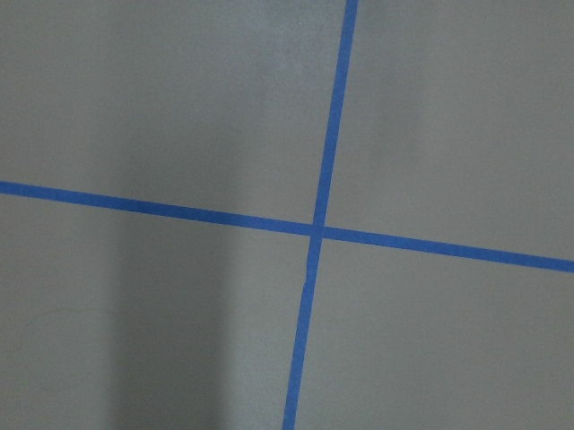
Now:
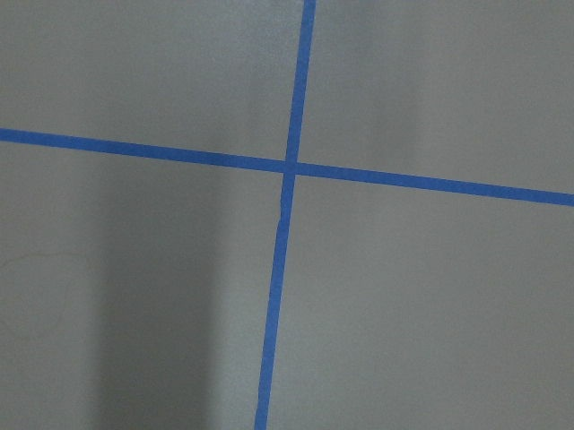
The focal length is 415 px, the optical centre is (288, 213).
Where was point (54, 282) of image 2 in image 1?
[83, 337]
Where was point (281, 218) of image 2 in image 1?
[306, 280]
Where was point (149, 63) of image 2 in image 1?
[182, 125]
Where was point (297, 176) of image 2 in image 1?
[324, 240]
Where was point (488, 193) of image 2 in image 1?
[511, 261]
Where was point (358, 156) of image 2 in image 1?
[384, 221]
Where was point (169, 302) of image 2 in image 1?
[195, 359]
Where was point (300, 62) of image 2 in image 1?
[330, 127]
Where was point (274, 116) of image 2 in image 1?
[303, 180]
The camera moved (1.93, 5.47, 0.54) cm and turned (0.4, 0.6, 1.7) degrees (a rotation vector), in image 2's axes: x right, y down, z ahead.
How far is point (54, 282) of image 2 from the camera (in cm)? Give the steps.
In image 1: (83, 337)
Lens distortion: small
Without the rotation = (83, 337) rotated by (-0.4, -0.6, -1.7) degrees = (81, 347)
Disparity in y = 347 - 282 = 65 px
Pixels from centre = 347 - 213 = 134 px
Depth = (focal length * move down - pixels from centre * move ahead) / disparity = (415 * 5.47 - 134 * 0.54) / 65 = (2270.05 - 72.36) / 65 = 2197.69 / 65 = 33.8 cm
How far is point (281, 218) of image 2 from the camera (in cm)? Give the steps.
In image 1: (306, 280)
Lens distortion: small
Without the rotation = (306, 280) rotated by (-0.4, -0.6, -1.7) degrees = (304, 282)
Disparity in y = 282 - 218 = 64 px
Pixels from centre = 282 - 213 = 69 px
Depth = (focal length * move down - pixels from centre * move ahead) / disparity = (415 * 5.47 - 69 * 0.54) / 64 = (2270.05 - 37.26) / 64 = 2232.79 / 64 = 34.9 cm
